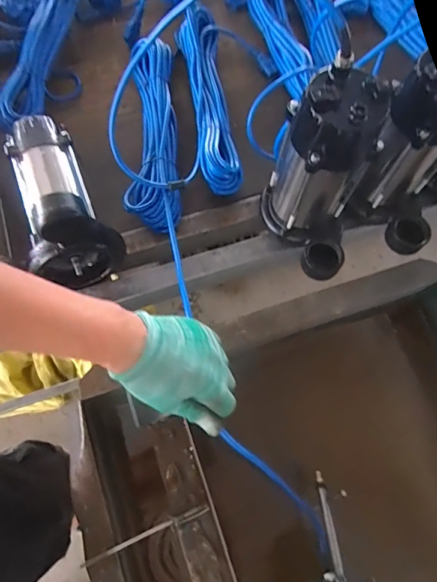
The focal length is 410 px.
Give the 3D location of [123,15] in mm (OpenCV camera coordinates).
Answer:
(-164, -478, 709)

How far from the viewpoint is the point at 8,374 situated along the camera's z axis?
3.756 ft

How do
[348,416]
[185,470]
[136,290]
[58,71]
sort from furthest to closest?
[348,416] > [58,71] > [136,290] > [185,470]

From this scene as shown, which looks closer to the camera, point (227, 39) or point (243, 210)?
point (243, 210)

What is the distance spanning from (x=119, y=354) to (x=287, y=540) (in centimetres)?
50.8

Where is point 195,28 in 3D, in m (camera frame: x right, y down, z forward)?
(-0.037, -0.434, 0.675)

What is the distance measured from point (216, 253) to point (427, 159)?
0.972ft

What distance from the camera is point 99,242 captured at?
19.42 inches

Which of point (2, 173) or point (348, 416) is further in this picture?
point (348, 416)

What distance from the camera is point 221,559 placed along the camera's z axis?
1.550ft

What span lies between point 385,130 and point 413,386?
496mm

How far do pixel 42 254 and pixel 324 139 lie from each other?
33.8cm

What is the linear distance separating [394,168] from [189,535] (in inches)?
20.51

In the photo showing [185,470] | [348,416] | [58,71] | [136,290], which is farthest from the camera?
[348,416]

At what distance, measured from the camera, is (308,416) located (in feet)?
2.717

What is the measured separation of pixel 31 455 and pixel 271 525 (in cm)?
41.7

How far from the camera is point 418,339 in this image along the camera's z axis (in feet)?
2.593

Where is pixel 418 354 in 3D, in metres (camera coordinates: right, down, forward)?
(0.385, 0.122, 0.785)

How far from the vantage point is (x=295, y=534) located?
0.671 m

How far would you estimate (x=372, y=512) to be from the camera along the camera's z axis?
728 millimetres

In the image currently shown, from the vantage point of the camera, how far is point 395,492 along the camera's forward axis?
728mm

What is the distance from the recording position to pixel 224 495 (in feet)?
2.473

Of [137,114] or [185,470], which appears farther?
[137,114]
